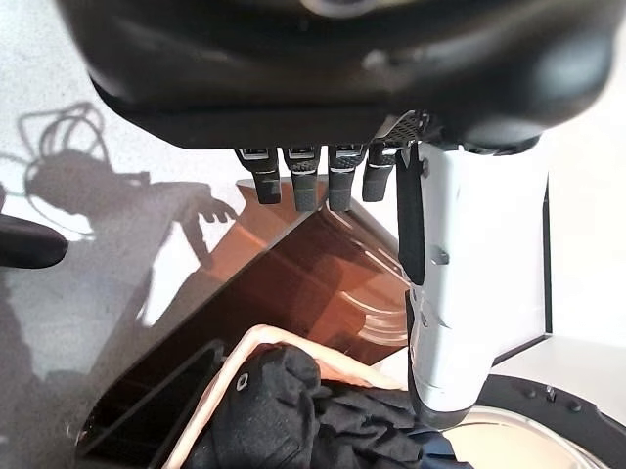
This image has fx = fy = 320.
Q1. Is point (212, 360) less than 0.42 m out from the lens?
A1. yes

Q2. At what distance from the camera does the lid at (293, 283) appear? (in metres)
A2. approx. 0.353 m

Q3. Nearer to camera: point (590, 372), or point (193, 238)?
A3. point (193, 238)

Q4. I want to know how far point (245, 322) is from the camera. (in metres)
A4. approx. 0.357 m

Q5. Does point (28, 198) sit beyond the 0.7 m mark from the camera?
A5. no

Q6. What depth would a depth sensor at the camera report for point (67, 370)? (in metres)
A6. approx. 0.441 m

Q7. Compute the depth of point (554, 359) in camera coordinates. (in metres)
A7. approx. 1.103 m

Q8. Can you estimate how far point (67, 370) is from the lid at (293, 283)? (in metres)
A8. approx. 0.363 m

